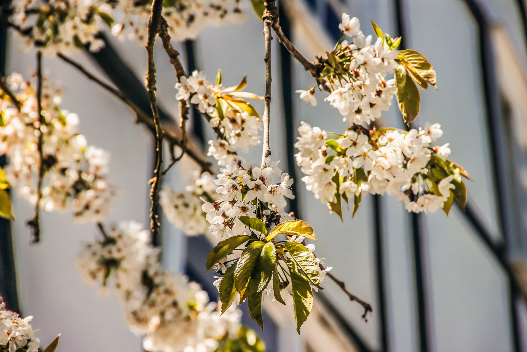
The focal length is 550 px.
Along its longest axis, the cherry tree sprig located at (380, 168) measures 16.0 centimeters.
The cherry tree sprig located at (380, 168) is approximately 8.5 centimeters in width.
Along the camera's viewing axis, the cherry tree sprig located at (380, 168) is 49.0 centimeters out.
